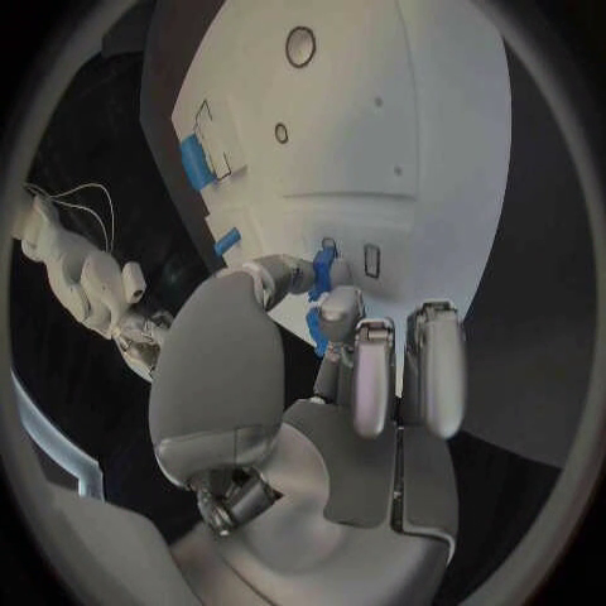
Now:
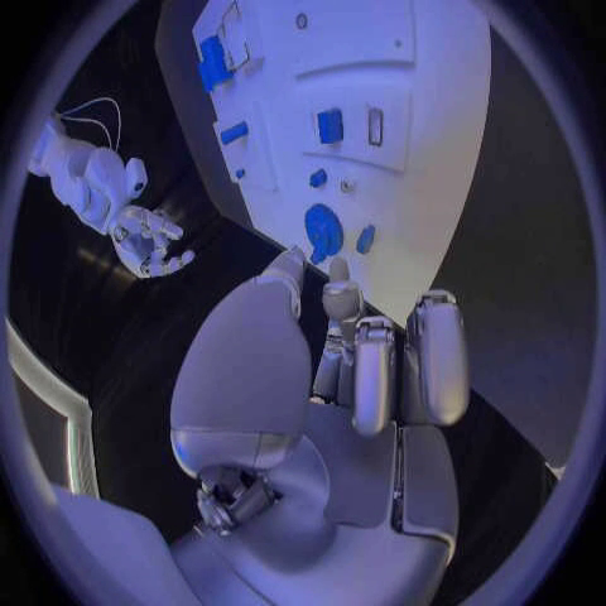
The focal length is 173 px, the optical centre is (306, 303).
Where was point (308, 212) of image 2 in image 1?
[310, 318]
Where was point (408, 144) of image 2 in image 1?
[406, 277]
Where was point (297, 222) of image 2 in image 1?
[299, 319]
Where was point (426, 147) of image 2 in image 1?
[425, 279]
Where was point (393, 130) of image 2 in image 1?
[390, 264]
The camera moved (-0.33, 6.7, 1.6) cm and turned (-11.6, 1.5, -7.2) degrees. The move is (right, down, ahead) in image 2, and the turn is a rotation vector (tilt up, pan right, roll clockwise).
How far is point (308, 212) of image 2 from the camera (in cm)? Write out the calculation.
Same point in image 1: (310, 318)
Lens distortion: too large to triangulate
Estimated depth ≈ 22.2 cm
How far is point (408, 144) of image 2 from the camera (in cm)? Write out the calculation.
Same point in image 1: (406, 277)
Lens distortion: too large to triangulate
Estimated depth ≈ 9.5 cm
